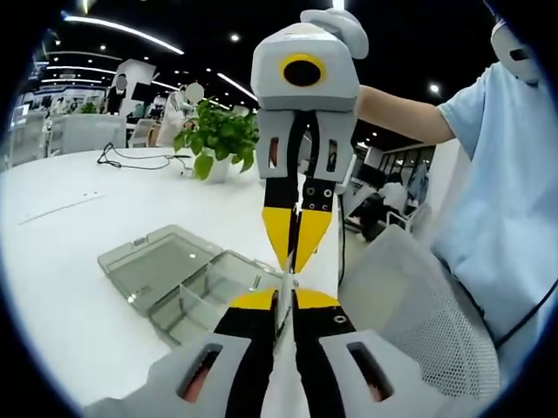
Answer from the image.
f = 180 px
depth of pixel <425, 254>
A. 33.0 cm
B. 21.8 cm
B
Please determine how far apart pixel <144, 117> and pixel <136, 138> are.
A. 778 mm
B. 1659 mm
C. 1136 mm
C
